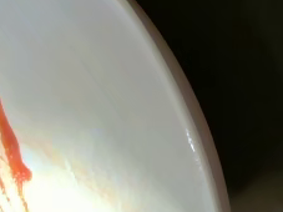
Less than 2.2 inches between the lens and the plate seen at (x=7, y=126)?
no

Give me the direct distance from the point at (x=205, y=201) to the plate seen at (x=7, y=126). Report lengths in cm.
approx. 6.7 centimetres

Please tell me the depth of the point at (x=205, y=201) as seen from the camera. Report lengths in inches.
approx. 4.2 inches

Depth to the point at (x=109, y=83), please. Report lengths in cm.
approx. 11.5 centimetres

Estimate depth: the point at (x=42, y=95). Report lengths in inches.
approx. 5.0 inches

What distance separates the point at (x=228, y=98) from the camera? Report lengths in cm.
approx. 10.5 centimetres

